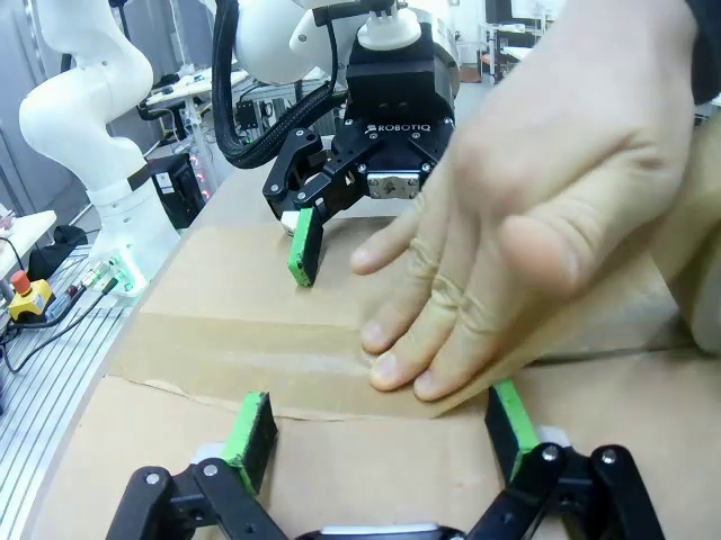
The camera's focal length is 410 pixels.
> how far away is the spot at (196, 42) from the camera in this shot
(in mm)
3963 mm
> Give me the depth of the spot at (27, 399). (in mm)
467 mm
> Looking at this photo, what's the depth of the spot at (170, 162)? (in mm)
1814 mm
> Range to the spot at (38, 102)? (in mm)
373 mm
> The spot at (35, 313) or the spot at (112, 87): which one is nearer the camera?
the spot at (112, 87)
